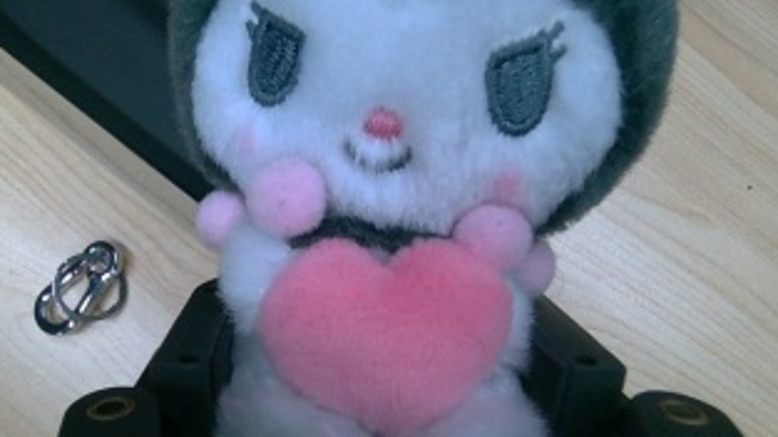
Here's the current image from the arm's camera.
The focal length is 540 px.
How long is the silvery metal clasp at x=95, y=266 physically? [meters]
Approximately 0.042 meters.

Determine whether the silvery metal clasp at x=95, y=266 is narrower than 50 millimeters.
Yes.

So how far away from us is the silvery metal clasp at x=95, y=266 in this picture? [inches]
It's 9.2 inches away.

